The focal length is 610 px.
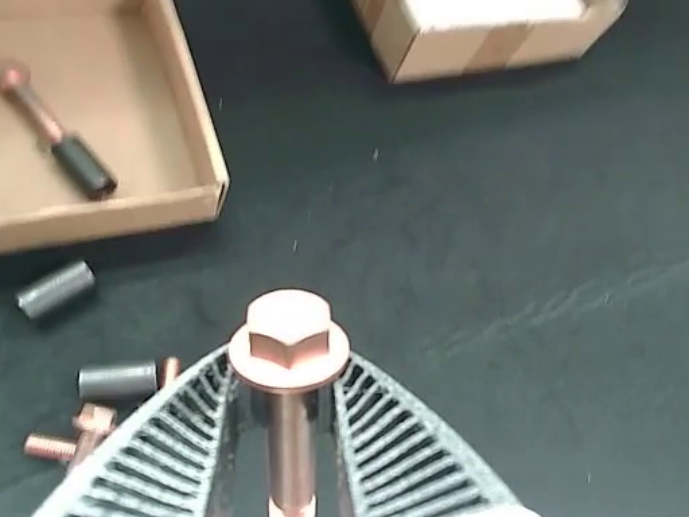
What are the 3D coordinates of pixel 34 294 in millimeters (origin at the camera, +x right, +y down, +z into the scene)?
(-172, 20, 341)

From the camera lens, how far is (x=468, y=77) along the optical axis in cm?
54.0

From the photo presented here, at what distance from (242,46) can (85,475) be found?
462 mm

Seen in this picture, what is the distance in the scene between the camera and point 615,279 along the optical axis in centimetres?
44.0

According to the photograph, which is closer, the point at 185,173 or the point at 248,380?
the point at 248,380

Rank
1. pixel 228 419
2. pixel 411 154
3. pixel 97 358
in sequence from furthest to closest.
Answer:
pixel 411 154 > pixel 97 358 > pixel 228 419

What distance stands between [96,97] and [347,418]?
38.9 centimetres

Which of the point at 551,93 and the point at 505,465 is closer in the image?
the point at 505,465

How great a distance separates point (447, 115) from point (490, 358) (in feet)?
0.727

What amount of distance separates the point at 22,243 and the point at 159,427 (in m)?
0.294

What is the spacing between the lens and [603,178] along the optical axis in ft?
1.639

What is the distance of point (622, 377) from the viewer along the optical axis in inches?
15.42

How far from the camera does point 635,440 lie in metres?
0.367

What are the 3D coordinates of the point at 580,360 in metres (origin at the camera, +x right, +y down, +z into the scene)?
(0.154, 0.066, 0.392)

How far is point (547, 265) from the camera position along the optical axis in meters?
0.434

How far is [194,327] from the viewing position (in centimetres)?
35.4

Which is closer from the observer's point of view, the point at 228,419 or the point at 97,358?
the point at 228,419

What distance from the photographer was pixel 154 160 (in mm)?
410

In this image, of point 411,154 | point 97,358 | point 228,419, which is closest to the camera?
point 228,419

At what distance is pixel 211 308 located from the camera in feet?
1.193

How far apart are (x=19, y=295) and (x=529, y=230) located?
0.338m

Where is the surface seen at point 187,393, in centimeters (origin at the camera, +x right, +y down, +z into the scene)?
(-2.9, 2.5, 11.2)

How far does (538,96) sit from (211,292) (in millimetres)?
351
